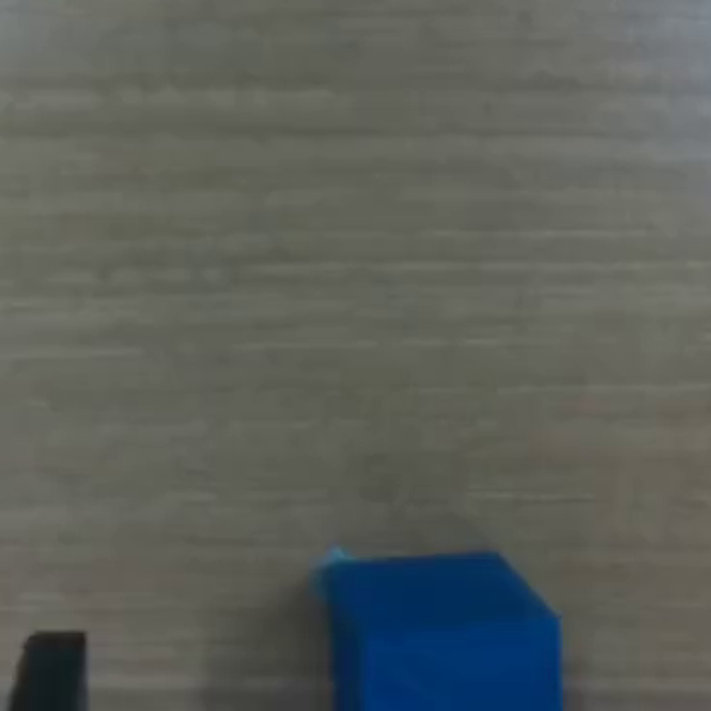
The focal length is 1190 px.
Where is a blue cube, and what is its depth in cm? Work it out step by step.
Position in the image: (443, 632)
Endpoints: (332, 631), (560, 631)
Apparent size = 560 − 332 = 228 px
Actual size ≈ 3.1 cm
Depth = focal length × actual size ÷ apparent size = 1190 × 3.1 ÷ 228 = 16.2 cm
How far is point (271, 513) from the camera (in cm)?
17.4
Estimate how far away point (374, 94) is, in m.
0.17
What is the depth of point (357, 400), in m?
0.17
